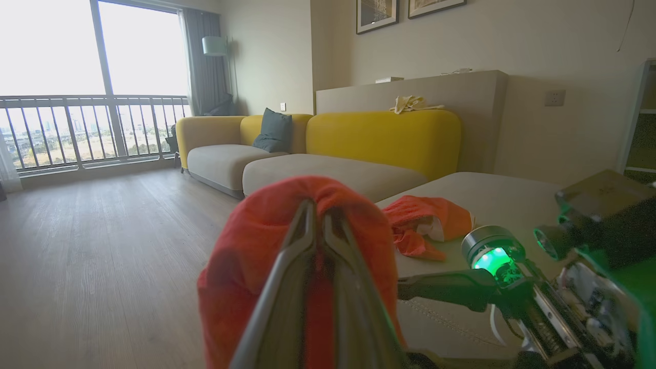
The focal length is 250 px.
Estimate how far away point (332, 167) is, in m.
1.326
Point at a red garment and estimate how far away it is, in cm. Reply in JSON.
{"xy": [231, 290], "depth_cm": 10.0}
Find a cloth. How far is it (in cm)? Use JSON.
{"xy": [422, 217], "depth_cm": 52.8}
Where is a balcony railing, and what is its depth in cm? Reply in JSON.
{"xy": [119, 124], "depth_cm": 275.4}
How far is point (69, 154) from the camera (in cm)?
249.8
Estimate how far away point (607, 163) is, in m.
1.157
